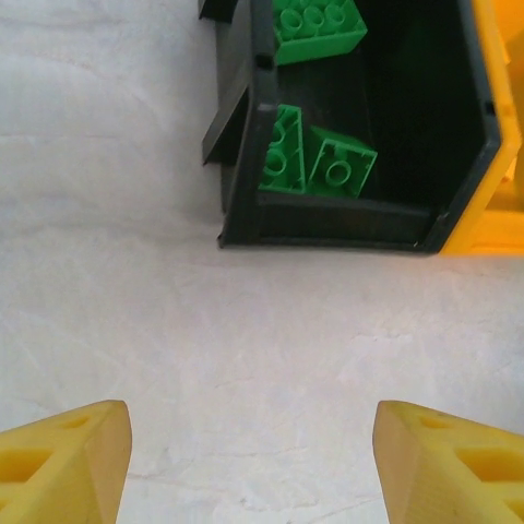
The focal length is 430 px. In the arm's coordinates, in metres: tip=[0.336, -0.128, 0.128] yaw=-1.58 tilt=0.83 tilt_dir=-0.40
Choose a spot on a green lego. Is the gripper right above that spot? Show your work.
Green lego: at (314, 30)
Where the gripper would land: (157, 410)
Gap right in the picture ≈ 0.071 m
Gap up in the picture ≈ 0.205 m
Picture right, in the arm's axes = (cos(yaw), sin(yaw)) = (cos(-1.58), sin(-1.58)) = (-0.009, -1.000)
Picture up, in the arm's axes = (-sin(yaw), cos(yaw)) = (1.000, -0.009)
Move = gap right · picture right + gap up · picture up = 0.071 · (-0.009, -1.000) + 0.205 · (1.000, -0.009) = (0.204, -0.073) m
Target = tip + move = (0.336, -0.128) + (0.204, -0.073) = (0.540, -0.201) m
Length of the move = √(0.204² + (-0.073)²) = 0.217 m
Lined up (within 0.02 m)? 0.217 ≥ 0.02, so no
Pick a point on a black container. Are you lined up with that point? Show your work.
Black container: at (409, 93)
Where the gripper would land: (157, 410)
Gap right in the picture ≈ 0.120 m
Gap up in the picture ≈ 0.164 m
Picture right, in the arm's axes = (cos(yaw), sin(yaw)) = (cos(-1.58), sin(-1.58)) = (-0.009, -1.000)
Picture up, in the arm's axes = (-sin(yaw), cos(yaw)) = (1.000, -0.009)
Move = gap right · picture right + gap up · picture up = 0.120 · (-0.009, -1.000) + 0.164 · (1.000, -0.009) = (0.163, -0.121) m
Target = tip + move = (0.336, -0.128) + (0.163, -0.121) = (0.499, -0.249) m
Length of the move = √(0.163² + (-0.121)²) = 0.203 m
Lined up (within 0.02 m)? 0.203 ≥ 0.02, so no
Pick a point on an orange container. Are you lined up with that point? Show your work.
Orange container: at (521, 221)
Where the gripper would land: (157, 410)
Gap right in the picture ≈ 0.183 m
Gap up in the picture ≈ 0.096 m
Picture right, in the arm's axes = (cos(yaw), sin(yaw)) = (cos(-1.58), sin(-1.58)) = (-0.009, -1.000)
Picture up, in the arm's axes = (-sin(yaw), cos(yaw)) = (1.000, -0.009)
Move = gap right · picture right + gap up · picture up = 0.183 · (-0.009, -1.000) + 0.096 · (1.000, -0.009) = (0.094, -0.184) m
Target = tip + move = (0.336, -0.128) + (0.094, -0.184) = (0.430, -0.312) m
Length of the move = √(0.094² + (-0.184)²) = 0.207 m
Lined up (within 0.02 m)? 0.207 ≥ 0.02, so no
